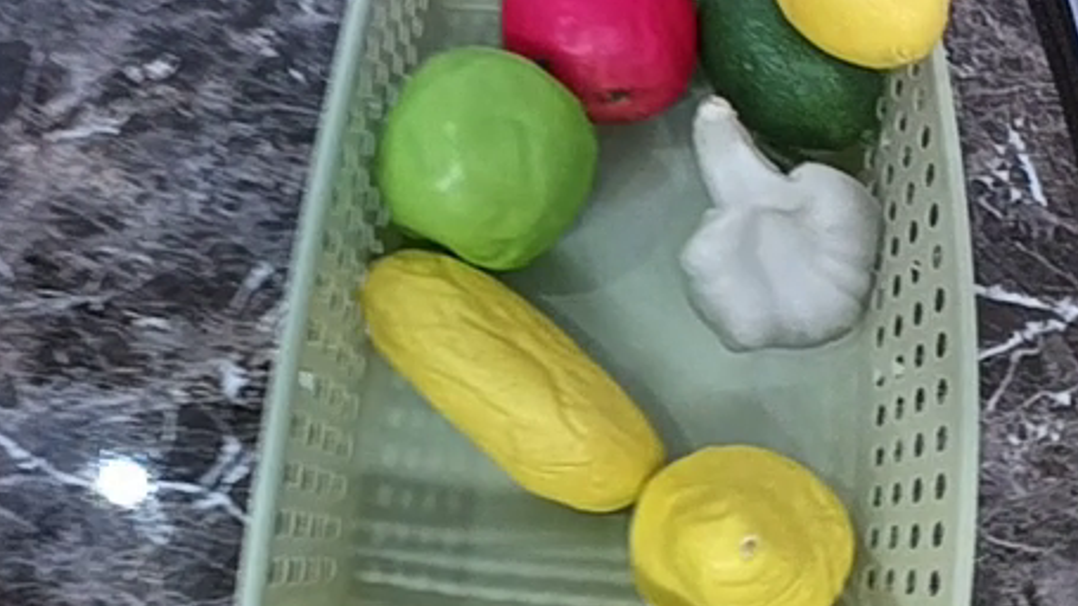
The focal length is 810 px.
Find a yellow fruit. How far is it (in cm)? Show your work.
Position in the image: (503, 372)
Endpoints: (377, 261), (636, 493)
Span in pixels = √((636 - 377)² + (493 - 261)²) = 348 px
True span ≈ 11.8 cm
Depth = focal length · true span / span in pixels = 810 · 11.8 / 348 = 27.5 cm
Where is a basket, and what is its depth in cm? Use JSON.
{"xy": [408, 578], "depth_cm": 28.8}
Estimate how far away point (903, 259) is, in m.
0.260
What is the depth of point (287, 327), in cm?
23.5
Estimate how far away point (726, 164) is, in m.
0.283
